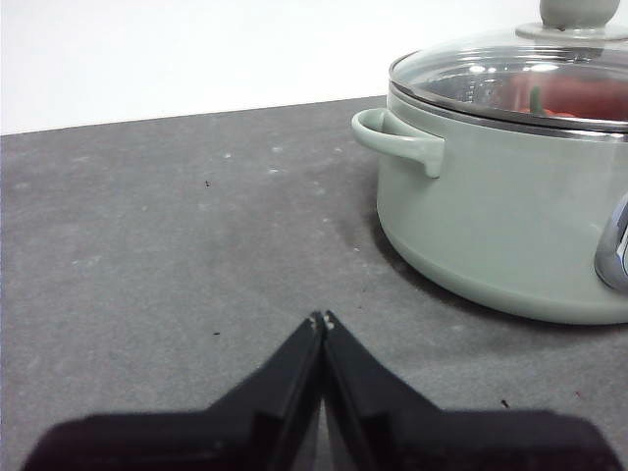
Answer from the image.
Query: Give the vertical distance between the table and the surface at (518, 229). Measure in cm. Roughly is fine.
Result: 8
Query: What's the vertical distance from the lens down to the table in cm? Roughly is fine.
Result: 21
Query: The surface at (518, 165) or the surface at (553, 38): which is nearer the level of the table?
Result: surface at (518, 165)
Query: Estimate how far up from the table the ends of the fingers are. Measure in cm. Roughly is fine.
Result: 12
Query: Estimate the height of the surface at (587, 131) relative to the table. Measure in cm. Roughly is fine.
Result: 14
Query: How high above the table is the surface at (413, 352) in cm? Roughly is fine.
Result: 0
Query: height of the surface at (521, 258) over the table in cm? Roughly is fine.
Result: 6
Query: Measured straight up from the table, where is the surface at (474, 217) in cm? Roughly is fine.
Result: 8
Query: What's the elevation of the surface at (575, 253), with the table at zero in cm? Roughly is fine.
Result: 7
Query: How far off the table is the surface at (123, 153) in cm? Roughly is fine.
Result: 0
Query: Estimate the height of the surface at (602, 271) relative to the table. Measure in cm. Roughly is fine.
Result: 6
